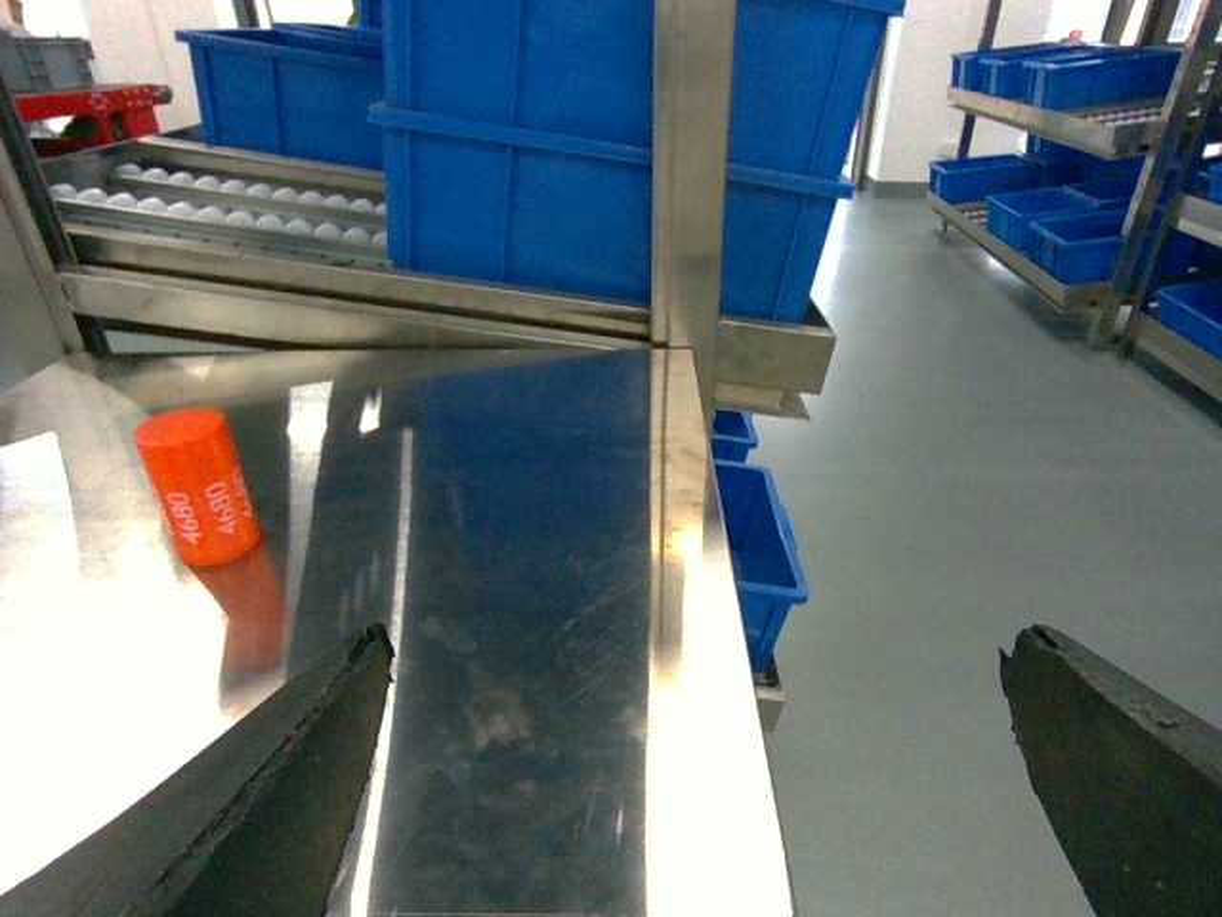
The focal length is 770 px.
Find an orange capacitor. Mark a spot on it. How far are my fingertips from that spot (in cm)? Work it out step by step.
Where the fingertips would meet: at (695, 650), depth ≈ 10.1 cm
Orange capacitor: at (188, 449), depth ≈ 41.3 cm
Ahead = object depth - fingertip depth = 41.3 - 10.1 = 31.2 cm
Right of the fingertips ≈ -24.7 cm
Down from the fingertips ≈ -3.8 cm
Straight-line distance = √(ahead² + right² + down²) = √(31.2² + (-24.7)² + (-3.8)²) = 40.0 cm
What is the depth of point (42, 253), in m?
0.709
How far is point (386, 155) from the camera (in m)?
0.751
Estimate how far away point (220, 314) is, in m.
0.754
